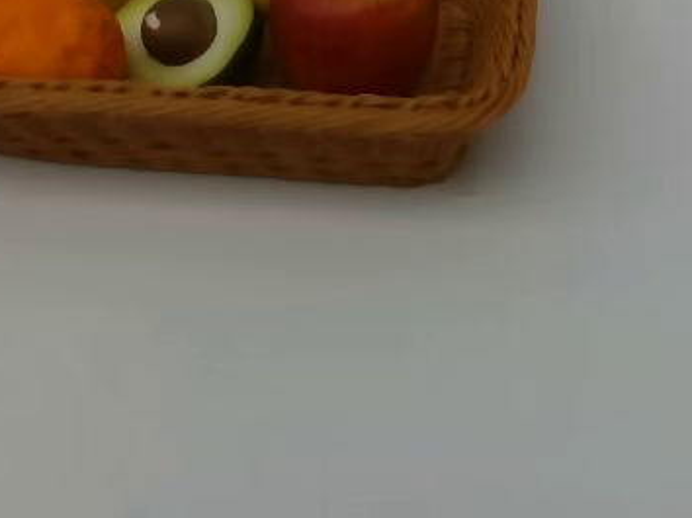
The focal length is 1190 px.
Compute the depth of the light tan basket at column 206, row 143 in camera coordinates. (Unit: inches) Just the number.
22.0

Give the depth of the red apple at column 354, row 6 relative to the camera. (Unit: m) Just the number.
0.548

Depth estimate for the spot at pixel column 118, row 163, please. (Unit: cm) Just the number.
58.4

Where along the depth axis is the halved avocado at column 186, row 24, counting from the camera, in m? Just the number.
0.583

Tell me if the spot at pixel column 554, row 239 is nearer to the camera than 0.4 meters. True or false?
False

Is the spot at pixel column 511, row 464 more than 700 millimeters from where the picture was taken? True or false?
False

